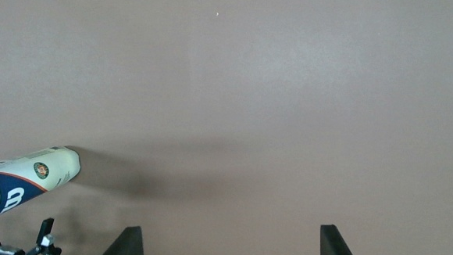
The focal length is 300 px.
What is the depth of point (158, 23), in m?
0.572
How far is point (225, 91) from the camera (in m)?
0.584
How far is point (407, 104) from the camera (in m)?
0.586
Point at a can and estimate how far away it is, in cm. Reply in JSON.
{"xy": [35, 174], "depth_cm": 44.5}
